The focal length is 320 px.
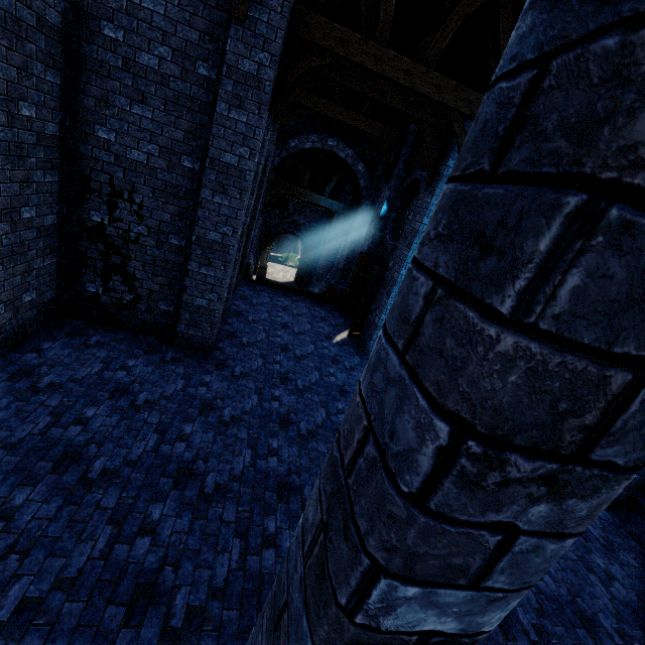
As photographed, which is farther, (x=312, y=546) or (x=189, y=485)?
(x=189, y=485)

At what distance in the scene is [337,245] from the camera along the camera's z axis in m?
21.9

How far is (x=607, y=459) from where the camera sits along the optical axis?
1.99 ft

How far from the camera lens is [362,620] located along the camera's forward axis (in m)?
0.78

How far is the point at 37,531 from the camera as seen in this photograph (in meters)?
3.54

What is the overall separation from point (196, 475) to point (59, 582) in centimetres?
174

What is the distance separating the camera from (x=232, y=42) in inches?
210

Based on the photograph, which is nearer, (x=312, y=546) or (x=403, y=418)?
(x=403, y=418)

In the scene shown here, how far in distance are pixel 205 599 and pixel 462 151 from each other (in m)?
4.63

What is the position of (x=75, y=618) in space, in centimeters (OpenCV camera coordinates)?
(-233, 278, 304)

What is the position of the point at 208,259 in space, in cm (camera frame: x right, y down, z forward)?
(-239, -132, 674)

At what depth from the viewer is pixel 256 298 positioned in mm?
11820

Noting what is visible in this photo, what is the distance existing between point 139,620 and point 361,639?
370cm

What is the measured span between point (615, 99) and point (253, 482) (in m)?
5.49

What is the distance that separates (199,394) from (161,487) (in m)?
2.07

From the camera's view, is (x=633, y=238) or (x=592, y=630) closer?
(x=633, y=238)

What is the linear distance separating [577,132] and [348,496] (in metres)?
0.89

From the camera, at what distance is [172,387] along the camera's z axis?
6.24 metres

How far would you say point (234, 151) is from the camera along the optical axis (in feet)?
19.6

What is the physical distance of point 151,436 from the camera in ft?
16.7

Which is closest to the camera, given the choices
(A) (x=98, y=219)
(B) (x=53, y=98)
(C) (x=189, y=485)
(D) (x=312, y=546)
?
(D) (x=312, y=546)

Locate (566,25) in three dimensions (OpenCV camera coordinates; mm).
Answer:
(397, -482, 524)

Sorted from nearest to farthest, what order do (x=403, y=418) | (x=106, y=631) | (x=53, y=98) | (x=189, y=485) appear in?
(x=403, y=418) < (x=106, y=631) < (x=189, y=485) < (x=53, y=98)
